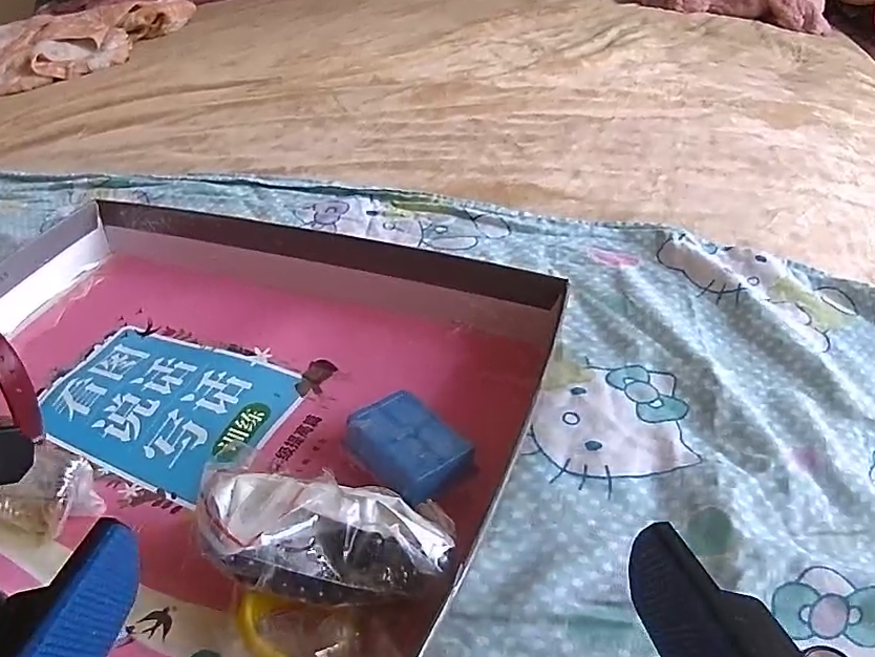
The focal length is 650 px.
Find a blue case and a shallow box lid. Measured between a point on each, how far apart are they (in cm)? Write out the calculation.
Blue case: at (408, 443), depth ≈ 22.7 cm
Shallow box lid: at (477, 400), depth ≈ 27.7 cm
Difference across the image ≈ 3.4 cm
Depth difference = 27.7 − 22.7 = 5.0 cm
Total distance = √(difference across the image² + depth difference²) = √(3.4² + 5.0²) = 6.0 cm
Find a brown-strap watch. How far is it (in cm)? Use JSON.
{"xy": [1, 378], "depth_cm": 22.1}
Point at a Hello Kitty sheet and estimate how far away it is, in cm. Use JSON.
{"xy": [862, 485], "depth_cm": 21.3}
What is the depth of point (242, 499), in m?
0.181
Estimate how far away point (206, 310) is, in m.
0.341
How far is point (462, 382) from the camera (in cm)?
28.6
